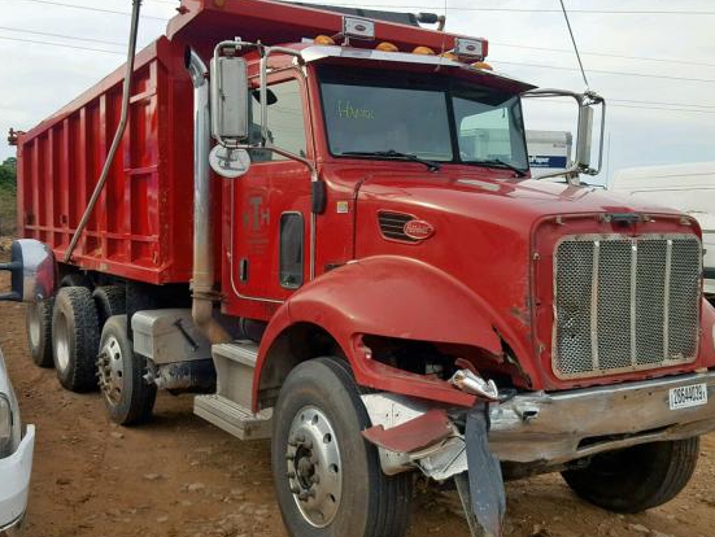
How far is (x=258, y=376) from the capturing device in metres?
4.16

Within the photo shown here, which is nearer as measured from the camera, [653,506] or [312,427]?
[312,427]

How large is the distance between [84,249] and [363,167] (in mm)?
4052

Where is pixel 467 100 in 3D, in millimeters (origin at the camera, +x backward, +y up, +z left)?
(-4618, 1027, -674)

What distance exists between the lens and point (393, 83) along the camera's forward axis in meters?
4.40

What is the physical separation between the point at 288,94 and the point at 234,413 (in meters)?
1.89

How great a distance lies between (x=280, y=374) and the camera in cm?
424

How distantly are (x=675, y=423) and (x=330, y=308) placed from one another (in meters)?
1.68

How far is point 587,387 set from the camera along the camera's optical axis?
3.26 metres

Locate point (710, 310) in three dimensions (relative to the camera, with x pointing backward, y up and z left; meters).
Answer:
(-3.98, -0.22, -1.86)

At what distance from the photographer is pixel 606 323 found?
3346mm

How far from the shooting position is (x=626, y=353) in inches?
134

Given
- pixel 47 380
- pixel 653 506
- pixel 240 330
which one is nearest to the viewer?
pixel 653 506

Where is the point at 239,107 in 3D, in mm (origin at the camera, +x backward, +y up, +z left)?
(-3808, 812, 593)

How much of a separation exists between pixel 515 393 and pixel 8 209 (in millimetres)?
32751

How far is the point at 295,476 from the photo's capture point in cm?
371

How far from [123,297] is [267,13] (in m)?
2.92

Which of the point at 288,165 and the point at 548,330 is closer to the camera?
the point at 548,330

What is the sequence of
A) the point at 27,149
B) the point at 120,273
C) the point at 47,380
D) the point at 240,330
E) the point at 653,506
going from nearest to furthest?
the point at 653,506
the point at 240,330
the point at 120,273
the point at 47,380
the point at 27,149

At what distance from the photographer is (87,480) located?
16.0 ft

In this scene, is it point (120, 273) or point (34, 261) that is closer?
point (34, 261)

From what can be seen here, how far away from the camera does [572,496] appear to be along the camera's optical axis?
476cm

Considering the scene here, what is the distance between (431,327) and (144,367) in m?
3.39
